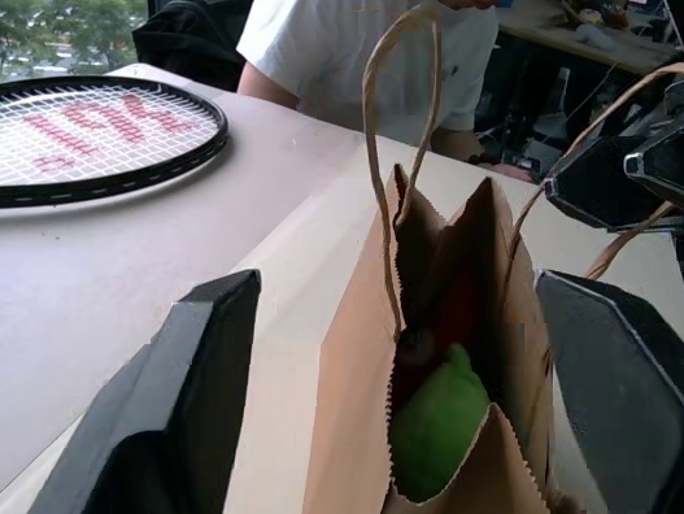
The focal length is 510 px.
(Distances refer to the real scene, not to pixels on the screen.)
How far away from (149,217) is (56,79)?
0.956 ft

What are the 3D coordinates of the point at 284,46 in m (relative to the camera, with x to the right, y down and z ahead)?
(-0.076, -0.280, 0.674)

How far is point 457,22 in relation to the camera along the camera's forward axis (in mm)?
810

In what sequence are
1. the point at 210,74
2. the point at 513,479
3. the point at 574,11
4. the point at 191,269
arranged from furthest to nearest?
the point at 574,11 > the point at 210,74 > the point at 191,269 > the point at 513,479

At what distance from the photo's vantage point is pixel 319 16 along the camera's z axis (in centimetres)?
68.0

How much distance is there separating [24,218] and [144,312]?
13.6cm

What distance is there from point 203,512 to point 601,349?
6.4 cm

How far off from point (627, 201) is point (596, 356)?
0.284 ft

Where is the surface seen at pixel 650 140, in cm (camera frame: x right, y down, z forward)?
(7.7, -2.9, 12.3)

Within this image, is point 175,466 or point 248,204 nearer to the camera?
point 175,466

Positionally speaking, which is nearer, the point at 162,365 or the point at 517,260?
the point at 162,365

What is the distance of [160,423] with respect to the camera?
0.199 ft

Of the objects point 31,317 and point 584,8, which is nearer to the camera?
point 31,317

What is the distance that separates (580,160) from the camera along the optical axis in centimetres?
15.0

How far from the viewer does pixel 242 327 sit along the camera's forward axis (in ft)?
0.295

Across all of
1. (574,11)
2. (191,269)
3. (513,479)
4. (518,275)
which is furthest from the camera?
(574,11)

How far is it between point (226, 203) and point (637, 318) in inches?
15.64

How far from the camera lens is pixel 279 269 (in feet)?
1.247

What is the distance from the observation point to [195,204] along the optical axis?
1.406ft

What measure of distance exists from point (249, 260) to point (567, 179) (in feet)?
0.881

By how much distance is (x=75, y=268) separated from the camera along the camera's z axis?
339mm

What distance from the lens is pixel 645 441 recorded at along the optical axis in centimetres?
6.6

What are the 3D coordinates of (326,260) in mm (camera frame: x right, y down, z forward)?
(-12, 3, 399)
